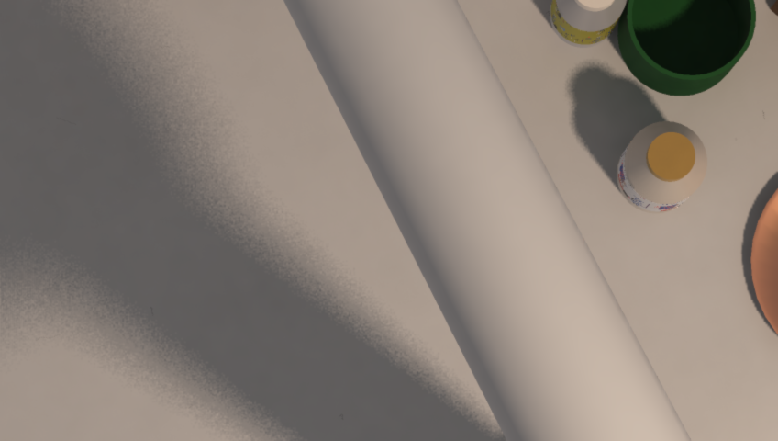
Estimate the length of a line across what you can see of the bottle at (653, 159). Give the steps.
Real span: about 5.1 cm
Endpoints: (633, 139), (689, 195)
Span in the image = sqrt((689 - 633)^2 + (195 - 139)^2) = 79 px
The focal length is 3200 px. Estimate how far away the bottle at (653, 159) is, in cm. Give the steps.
Distance = focal length * real span / span in the image = 3200 * 5.1 / 79 = 206.6 cm
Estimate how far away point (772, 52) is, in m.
2.13
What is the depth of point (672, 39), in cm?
212.4
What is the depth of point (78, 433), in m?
2.10
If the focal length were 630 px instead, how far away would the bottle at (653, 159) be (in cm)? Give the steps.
Distance = focal length * real span / span in the image = 630 * 5.1 / 79 = 40.7 cm
